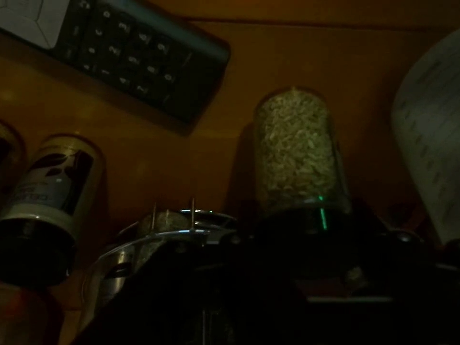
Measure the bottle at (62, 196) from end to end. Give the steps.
Physical size ≈ 9.7 cm
Endpoints: (10, 283), (93, 145)
Size in the image = √((93 − 10)² + (283 − 145)²) = 161 px
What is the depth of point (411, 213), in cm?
31.2
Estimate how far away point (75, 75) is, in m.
0.21
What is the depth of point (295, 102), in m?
0.19
